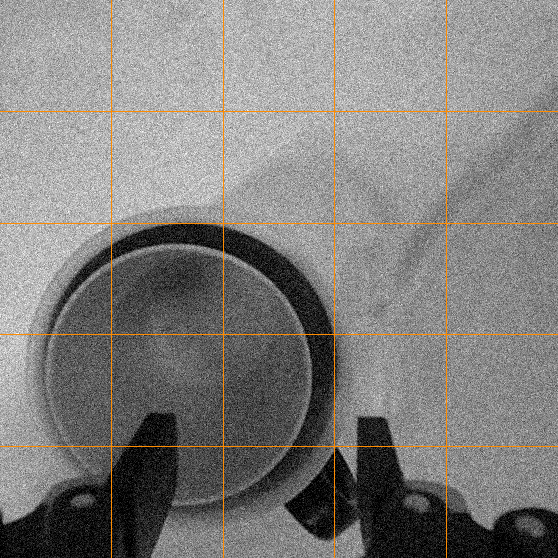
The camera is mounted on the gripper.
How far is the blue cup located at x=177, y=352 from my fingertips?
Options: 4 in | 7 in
4 in
